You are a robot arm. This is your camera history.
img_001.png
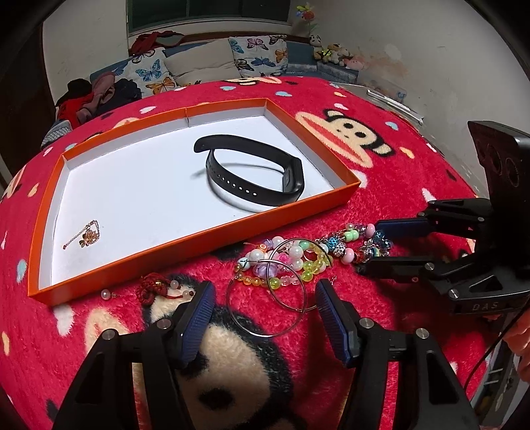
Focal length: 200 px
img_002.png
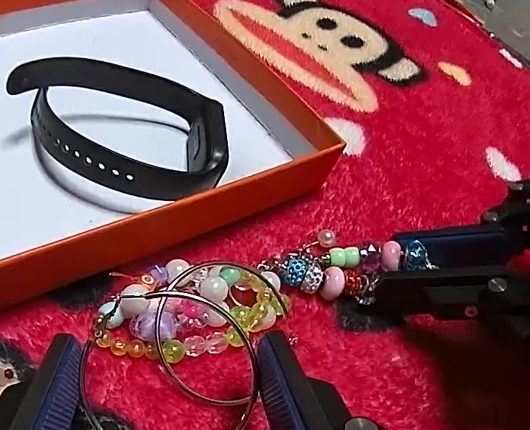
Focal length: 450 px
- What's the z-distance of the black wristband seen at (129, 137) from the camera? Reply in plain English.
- From where the picture was taken, the black wristband seen at (129, 137) is about 205 mm away.
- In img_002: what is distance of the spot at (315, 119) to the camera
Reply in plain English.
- The camera depth at the spot at (315, 119) is 209 mm.
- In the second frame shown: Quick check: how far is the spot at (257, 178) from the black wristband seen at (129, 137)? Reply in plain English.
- The segment joining the spot at (257, 178) and the black wristband seen at (129, 137) has a length of 73 mm.
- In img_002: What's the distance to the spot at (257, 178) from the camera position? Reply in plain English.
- The picture puts the spot at (257, 178) at a depth of 171 mm.
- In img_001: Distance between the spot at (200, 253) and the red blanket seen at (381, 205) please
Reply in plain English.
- The spot at (200, 253) and the red blanket seen at (381, 205) are 184 mm apart.
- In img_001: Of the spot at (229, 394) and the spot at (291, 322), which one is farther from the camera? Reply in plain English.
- For the spot at (291, 322) versus the spot at (229, 394), the deeper object is the spot at (291, 322).
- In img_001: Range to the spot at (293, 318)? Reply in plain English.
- The camera sees the spot at (293, 318) at a depth of 121 mm.
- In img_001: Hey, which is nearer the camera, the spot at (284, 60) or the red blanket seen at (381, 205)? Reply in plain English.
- Measured from the camera, the closer of the spot at (284, 60) and the red blanket seen at (381, 205) is the red blanket seen at (381, 205).
